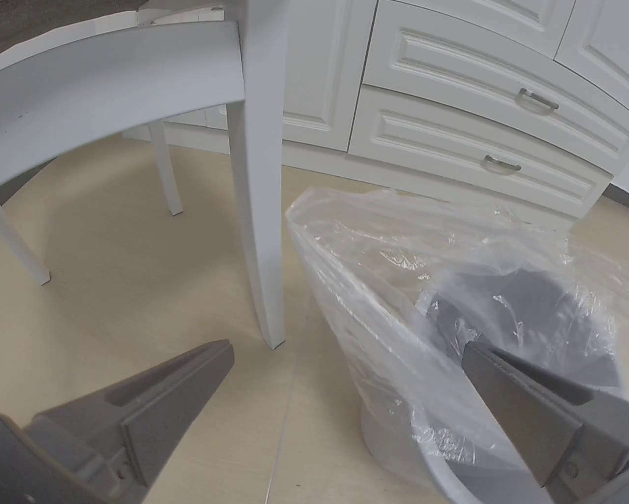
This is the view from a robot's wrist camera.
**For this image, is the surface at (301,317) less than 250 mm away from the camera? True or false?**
false

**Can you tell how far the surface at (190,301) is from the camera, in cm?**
Around 41.0 cm.

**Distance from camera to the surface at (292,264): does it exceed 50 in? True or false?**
false

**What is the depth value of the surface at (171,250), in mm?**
It's about 474 mm away.

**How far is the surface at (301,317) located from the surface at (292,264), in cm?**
11.4 cm or so.

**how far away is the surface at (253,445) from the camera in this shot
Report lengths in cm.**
Maybe 28.8 cm.

